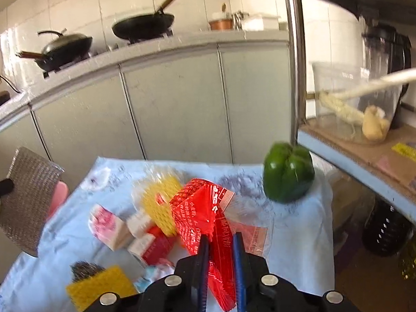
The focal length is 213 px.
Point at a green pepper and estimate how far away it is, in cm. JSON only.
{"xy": [289, 172], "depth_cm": 27.8}
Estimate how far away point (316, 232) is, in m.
0.26
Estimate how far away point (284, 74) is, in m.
0.91
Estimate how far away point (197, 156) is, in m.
0.95
